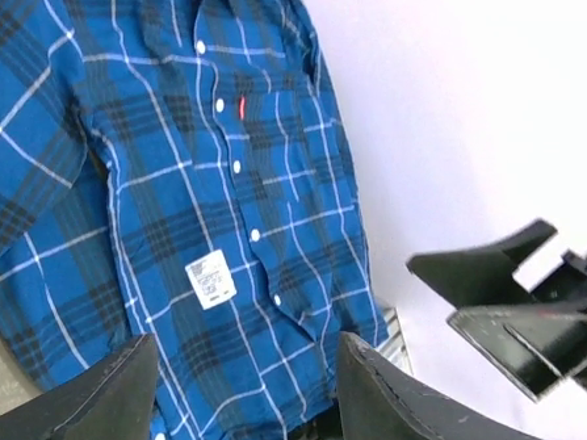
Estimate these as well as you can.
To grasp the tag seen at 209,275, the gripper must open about 0.041 m.
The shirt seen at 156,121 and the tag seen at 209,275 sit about 0.165 m from each other.
